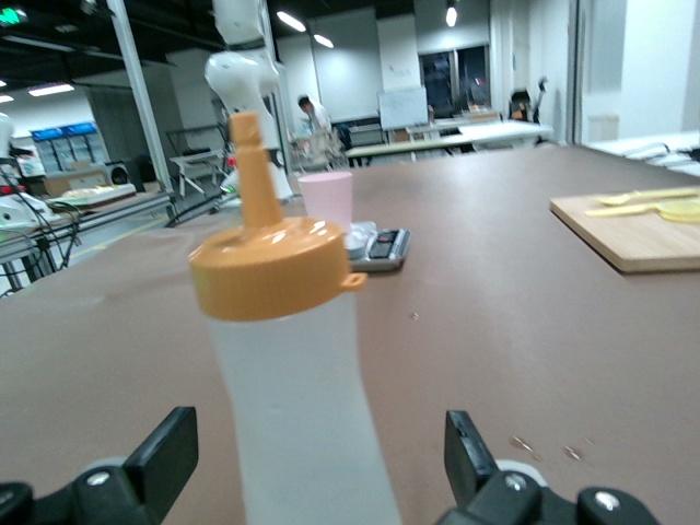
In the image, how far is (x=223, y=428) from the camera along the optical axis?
0.30 meters

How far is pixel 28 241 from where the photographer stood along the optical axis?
4.441 feet

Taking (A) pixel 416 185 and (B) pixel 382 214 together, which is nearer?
(B) pixel 382 214

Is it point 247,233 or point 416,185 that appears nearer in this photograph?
point 247,233

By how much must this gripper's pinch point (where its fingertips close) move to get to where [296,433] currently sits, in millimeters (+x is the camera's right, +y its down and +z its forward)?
(-7, -6, -30)

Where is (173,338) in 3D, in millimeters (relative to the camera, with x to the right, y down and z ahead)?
(-191, 79, 448)

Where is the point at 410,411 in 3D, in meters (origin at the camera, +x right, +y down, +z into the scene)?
(0.040, 0.101, 0.288)

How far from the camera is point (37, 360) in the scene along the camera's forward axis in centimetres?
44.0

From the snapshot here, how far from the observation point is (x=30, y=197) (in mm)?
1472

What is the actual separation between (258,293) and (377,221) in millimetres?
718

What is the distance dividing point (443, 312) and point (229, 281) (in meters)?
0.33

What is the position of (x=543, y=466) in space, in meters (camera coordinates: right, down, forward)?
(0.105, 0.111, 0.231)

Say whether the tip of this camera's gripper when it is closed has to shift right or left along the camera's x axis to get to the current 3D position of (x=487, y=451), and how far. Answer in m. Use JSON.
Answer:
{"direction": "right", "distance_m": 0.049}

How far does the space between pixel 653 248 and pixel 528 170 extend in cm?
77.6

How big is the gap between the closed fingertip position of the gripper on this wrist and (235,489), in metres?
0.12

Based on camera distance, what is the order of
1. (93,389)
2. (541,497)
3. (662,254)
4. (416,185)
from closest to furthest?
1. (541,497)
2. (93,389)
3. (662,254)
4. (416,185)

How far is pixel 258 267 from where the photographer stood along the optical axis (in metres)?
0.12

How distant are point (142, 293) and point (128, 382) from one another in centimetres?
25.3

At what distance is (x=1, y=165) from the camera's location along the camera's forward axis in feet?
4.64

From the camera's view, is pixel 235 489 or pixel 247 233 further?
pixel 235 489

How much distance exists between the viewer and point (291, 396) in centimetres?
13.0

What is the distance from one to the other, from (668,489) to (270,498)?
7.79 inches

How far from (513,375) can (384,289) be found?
213 millimetres

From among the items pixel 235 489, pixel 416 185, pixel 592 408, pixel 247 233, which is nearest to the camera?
pixel 247 233

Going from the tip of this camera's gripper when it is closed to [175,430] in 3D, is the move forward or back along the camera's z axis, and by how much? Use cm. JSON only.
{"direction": "back", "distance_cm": 3.2}

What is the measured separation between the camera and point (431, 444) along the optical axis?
0.26 m

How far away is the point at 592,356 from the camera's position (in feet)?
1.05
